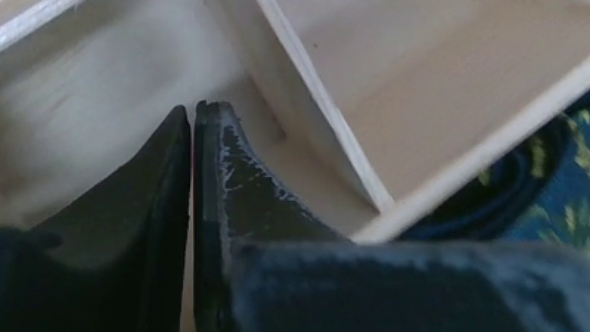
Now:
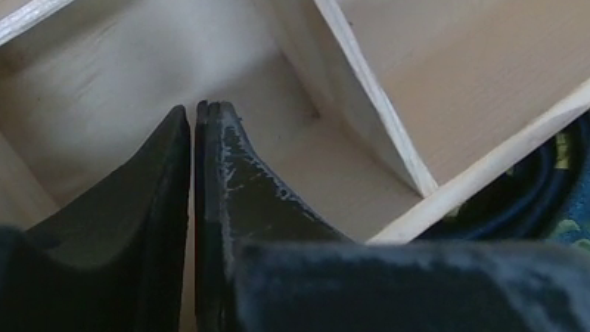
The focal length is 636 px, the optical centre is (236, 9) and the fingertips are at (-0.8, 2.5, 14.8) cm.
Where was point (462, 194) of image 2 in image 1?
[421, 208]
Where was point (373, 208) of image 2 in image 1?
[338, 221]
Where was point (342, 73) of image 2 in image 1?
[301, 94]
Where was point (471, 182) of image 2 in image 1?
[430, 196]
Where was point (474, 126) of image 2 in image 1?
[433, 146]
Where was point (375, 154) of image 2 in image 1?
[335, 172]
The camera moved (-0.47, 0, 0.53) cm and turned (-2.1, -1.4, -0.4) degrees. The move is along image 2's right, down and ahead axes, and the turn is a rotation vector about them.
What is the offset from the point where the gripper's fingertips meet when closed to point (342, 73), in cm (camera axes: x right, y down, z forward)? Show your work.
Match in image 1: (301, 94)
Lens distortion: small
With the camera's turn undone = (301, 94) rotated by (2.1, 1.4, 0.4) degrees = (316, 71)
Parallax in x = 316 - 342 = -26 px
Pixels from centre = 316 - 236 = 80 px
Depth = (focal length * move right - pixels from centre * move ahead) / parallax = (636 * (-0.47) - 80 * 0.53) / (-26) = (-298.92 - 42.4) / (-26) = -341.32 / (-26) = 13.1 cm
Right of the camera = (x - centre x) * depth / focal length = (342 - 236) * 13.1 / 636 = 2.2 cm
Down from the camera = (y - centre y) * depth / focal length = (73 - 9) * 13.1 / 636 = 1.3 cm
Offset = (right, down, depth) - fingertips = (2.2, 1.3, 13.1) - (-0.8, 2.5, 14.8) = (3.0, -1.2, -1.7) cm
Is that point where the fingertips would close? no
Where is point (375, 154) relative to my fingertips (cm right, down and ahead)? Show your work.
Match in image 1: (335, 172)
Lens distortion: small
With the camera's turn undone = (335, 172) rotated by (2.1, 1.4, 0.4) degrees = (349, 149)
Parallax in x = 349 - 375 = -26 px
Pixels from centre = 349 - 236 = 113 px
Depth = (focal length * move right - pixels from centre * move ahead) / parallax = (636 * (-0.47) - 113 * 0.53) / (-26) = (-298.92 - 59.89) / (-26) = -358.81 / (-26) = 13.8 cm
Right of the camera = (x - centre x) * depth / focal length = (375 - 236) * 13.8 / 636 = 3.0 cm
Down from the camera = (y - centre y) * depth / focal length = (154 - 9) * 13.8 / 636 = 3.1 cm
Offset = (right, down, depth) - fingertips = (3.0, 3.1, 13.8) - (-0.8, 2.5, 14.8) = (3.8, 0.6, -1.0) cm
Is that point where the fingertips would close? maybe
